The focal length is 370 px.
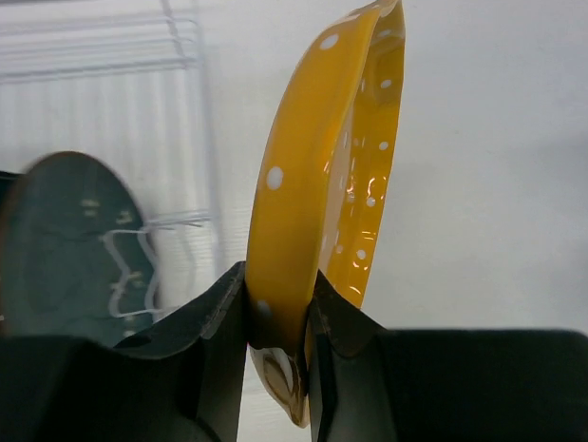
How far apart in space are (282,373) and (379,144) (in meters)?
0.16

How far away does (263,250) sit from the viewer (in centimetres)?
10.8

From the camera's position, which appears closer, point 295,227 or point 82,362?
point 82,362

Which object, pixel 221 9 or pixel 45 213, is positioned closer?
pixel 45 213

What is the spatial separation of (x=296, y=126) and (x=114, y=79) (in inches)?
17.24

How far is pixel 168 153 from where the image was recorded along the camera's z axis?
446 mm

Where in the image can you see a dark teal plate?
(72, 244)

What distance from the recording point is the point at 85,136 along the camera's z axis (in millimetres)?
442

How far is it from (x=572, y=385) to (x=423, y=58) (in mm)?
522

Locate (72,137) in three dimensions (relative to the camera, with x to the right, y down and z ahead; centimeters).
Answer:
(-26.5, -10.0, 44.0)

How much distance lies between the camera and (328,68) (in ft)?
0.35

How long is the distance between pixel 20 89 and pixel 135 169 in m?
0.17

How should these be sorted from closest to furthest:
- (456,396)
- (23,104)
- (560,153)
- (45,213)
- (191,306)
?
(456,396)
(191,306)
(45,213)
(23,104)
(560,153)

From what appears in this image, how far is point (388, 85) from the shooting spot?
214 mm

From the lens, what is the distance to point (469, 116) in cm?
47.4

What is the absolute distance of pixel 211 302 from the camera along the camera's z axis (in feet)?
0.33

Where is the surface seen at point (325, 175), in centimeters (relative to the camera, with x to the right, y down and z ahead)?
(0.8, -1.2, 10.1)

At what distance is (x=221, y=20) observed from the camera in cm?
47.2
